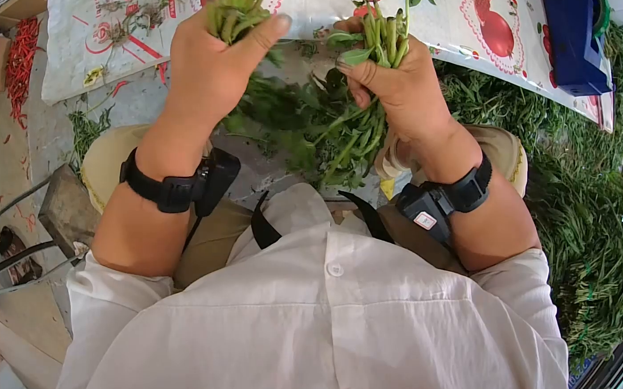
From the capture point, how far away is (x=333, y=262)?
20.4cm

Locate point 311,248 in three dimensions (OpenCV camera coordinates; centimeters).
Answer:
(0.1, 4.6, 22.6)

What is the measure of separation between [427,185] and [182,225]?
0.823 ft

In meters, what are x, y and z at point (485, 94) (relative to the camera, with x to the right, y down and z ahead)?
(0.554, -0.293, 0.675)

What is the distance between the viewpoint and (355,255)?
0.218 metres

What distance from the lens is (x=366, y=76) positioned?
0.630 ft

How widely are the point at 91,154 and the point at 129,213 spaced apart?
0.439ft

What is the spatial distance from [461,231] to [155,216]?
0.983 ft

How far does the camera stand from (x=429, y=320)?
0.538ft

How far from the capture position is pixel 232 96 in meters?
0.179

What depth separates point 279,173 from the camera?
0.746m

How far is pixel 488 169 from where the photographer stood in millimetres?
220

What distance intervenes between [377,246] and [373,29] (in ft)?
0.588

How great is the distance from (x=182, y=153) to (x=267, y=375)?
16.9cm

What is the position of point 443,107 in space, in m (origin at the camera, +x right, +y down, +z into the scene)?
(0.114, -0.071, 0.203)

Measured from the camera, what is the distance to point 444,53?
227mm

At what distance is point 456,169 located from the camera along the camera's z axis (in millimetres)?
220
